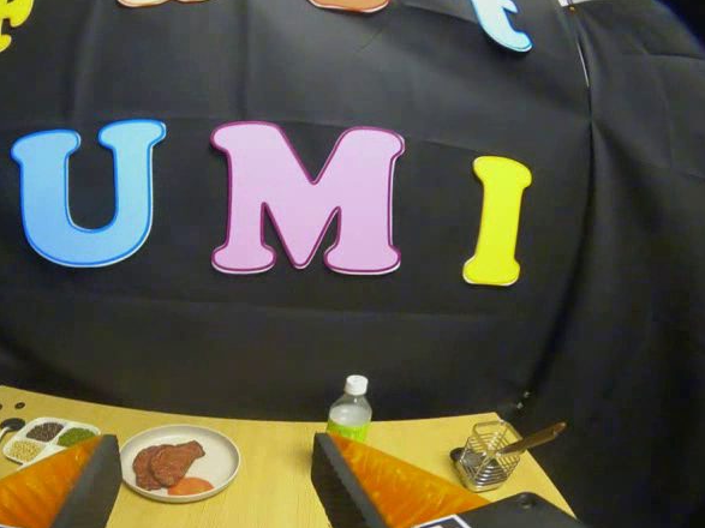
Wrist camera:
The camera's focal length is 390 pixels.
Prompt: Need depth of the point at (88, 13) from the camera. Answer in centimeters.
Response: 55.2 cm.

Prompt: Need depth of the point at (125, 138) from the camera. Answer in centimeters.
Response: 61.5 cm.

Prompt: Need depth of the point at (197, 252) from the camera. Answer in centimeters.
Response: 68.1 cm.

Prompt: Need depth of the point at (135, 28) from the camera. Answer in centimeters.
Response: 58.7 cm.

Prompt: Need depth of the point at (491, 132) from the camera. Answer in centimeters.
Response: 79.8 cm.

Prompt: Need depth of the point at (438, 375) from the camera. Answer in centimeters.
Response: 84.6 cm.

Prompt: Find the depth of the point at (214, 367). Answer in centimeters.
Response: 71.9 cm.

